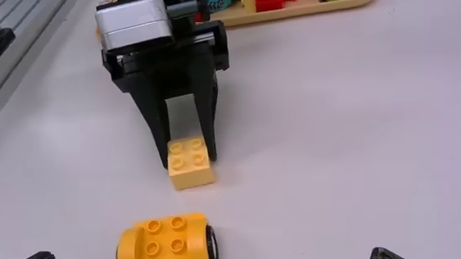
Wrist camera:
> To crop the black wheel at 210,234 out of the photo while keeping the small yellow plastic brick at 190,170, which edge should you trim from: bottom or top?
bottom
> If pixel rows were numbered from the bottom of the photo upward, which of the small yellow plastic brick at 190,170 or the black wheel would sit on a higher-numbered row?
the small yellow plastic brick
